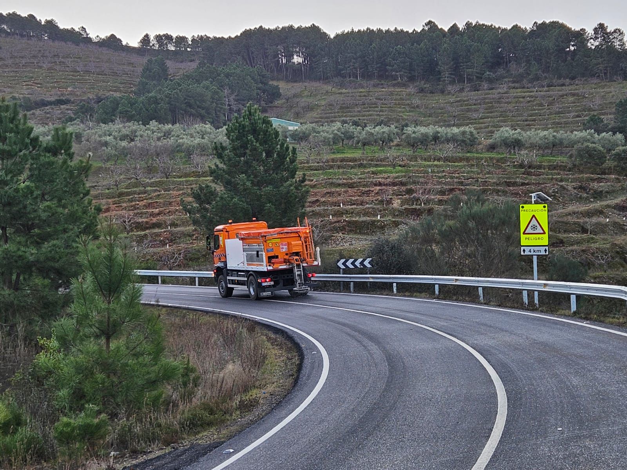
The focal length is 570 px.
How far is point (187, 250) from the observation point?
133ft

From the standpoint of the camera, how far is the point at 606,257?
32375 mm

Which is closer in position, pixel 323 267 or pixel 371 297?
pixel 371 297

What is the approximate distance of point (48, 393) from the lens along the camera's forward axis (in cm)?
1037

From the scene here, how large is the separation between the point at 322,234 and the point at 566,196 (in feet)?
67.5

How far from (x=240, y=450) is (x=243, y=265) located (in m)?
18.5

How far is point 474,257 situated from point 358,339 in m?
12.5

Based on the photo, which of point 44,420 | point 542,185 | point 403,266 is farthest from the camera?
point 542,185

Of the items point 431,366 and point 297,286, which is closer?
point 431,366

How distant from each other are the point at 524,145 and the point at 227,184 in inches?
1639

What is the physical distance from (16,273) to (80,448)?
13438 millimetres

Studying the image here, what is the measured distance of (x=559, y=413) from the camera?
6.57 meters

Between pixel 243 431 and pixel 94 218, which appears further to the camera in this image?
pixel 94 218

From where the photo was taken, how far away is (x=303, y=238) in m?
23.8

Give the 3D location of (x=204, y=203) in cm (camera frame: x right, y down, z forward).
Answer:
(-657, -191, 3422)

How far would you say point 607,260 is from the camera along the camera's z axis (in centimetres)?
3231

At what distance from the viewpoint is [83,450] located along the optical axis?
6.80 meters

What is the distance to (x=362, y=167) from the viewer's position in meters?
56.5

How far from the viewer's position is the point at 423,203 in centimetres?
4431

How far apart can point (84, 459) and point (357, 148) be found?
6622 centimetres

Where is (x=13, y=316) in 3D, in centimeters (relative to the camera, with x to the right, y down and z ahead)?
(-966, 263, 1822)

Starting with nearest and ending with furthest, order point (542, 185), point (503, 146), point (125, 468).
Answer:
point (125, 468), point (542, 185), point (503, 146)

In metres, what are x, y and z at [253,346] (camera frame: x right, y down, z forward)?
(-1.36, 2.53, 12.83)
